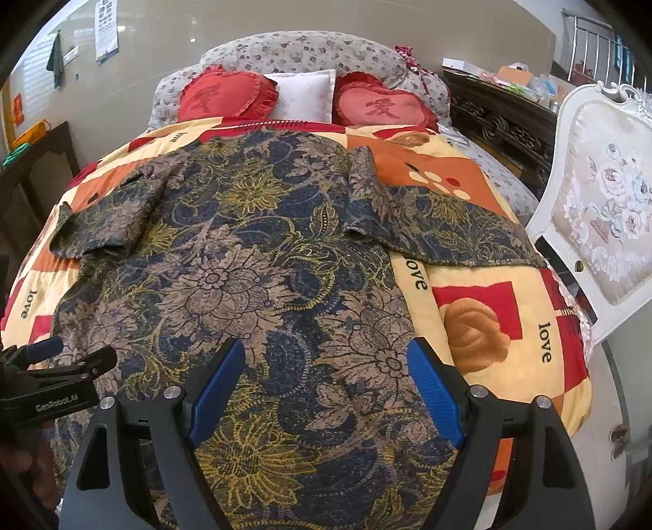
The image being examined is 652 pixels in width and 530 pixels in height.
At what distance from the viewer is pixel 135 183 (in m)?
0.314

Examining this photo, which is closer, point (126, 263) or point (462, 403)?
point (462, 403)

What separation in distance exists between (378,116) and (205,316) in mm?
855

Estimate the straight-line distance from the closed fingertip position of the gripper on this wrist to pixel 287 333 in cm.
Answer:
8.4

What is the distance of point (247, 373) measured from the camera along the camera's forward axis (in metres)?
0.179

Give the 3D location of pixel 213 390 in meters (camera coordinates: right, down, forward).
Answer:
(-0.040, 0.041, 0.075)

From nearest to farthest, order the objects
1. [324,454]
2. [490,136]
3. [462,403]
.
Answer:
[462,403], [324,454], [490,136]

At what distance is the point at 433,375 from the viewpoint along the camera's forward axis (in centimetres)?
8.2

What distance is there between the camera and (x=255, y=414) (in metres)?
0.155

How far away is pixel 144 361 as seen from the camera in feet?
0.575

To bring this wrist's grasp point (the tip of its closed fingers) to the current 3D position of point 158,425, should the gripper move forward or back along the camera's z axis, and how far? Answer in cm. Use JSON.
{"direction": "back", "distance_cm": 7.8}

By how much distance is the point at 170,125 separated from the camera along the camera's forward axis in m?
0.482

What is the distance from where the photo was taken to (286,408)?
0.163 meters

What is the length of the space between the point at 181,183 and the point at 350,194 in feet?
0.892

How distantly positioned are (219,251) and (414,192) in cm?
29.0

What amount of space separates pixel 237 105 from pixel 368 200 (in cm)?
65.1

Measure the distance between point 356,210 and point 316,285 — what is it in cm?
10.4

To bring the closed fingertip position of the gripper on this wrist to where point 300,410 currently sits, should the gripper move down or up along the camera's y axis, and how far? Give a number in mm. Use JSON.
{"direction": "down", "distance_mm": 63}

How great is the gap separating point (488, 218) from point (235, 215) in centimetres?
38.7

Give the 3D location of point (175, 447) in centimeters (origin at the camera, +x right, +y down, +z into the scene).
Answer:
(-4.0, 4.6, 4.5)

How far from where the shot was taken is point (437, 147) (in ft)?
1.599

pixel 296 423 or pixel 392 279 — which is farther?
pixel 392 279

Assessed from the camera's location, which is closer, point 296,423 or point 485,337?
point 296,423

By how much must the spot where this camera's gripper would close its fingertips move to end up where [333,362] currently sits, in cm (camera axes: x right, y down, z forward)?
(0.4, 3.3, 6.1)

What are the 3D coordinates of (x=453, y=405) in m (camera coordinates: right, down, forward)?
(0.041, 0.042, 0.065)

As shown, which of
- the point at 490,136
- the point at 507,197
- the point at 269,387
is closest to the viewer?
the point at 269,387

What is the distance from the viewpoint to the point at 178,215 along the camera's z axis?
0.310m
